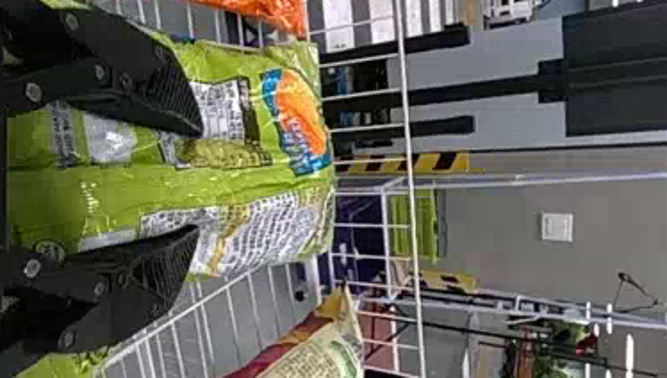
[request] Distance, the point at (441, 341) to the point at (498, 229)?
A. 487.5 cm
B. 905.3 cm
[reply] A.
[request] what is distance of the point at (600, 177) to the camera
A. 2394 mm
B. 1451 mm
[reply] B.
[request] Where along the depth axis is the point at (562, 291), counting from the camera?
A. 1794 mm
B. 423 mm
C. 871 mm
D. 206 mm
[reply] A.
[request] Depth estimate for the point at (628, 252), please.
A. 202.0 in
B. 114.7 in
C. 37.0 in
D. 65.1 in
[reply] D.
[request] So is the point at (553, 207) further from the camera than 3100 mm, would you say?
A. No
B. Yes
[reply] A.
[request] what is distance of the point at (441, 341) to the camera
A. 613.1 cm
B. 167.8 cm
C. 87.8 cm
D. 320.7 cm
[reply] A.
